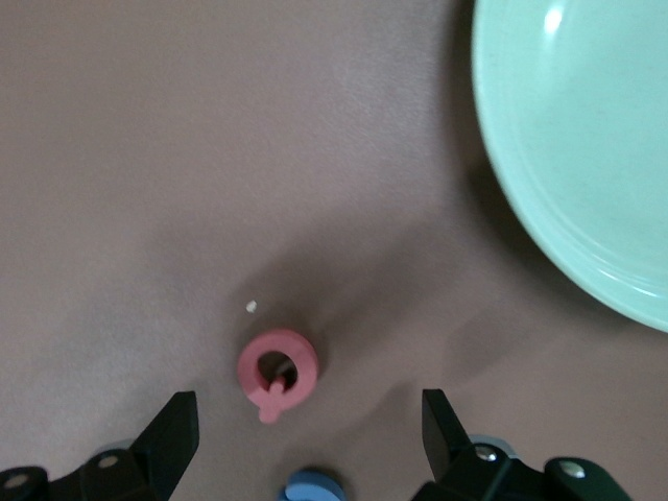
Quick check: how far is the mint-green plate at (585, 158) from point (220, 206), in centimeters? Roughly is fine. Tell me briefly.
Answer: roughly 14 cm
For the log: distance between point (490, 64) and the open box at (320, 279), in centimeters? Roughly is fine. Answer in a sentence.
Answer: The camera can't see the open box from here.
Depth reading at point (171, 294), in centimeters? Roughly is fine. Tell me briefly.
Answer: Roughly 17 cm from the viewpoint.
